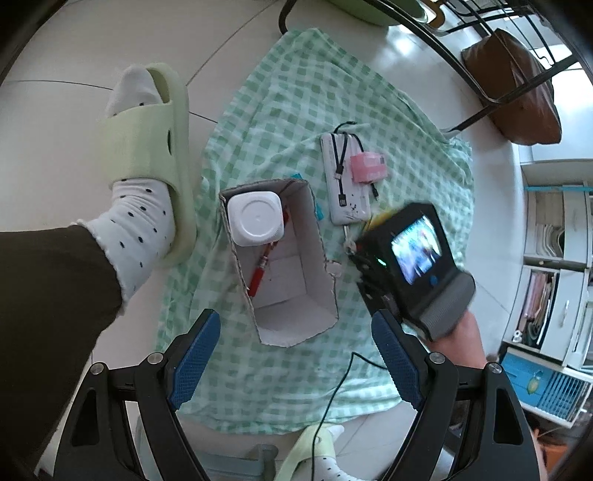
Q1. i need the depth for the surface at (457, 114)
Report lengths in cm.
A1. The depth is 47.8 cm.

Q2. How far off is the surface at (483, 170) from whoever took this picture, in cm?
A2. About 53.4 cm from the camera.

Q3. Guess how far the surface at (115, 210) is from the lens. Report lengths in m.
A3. Somewhere near 0.158 m.

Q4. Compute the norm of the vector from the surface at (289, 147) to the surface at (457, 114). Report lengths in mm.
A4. Around 581 mm, point to point.

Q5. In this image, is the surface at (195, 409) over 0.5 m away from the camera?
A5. no

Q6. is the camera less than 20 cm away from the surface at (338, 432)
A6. no

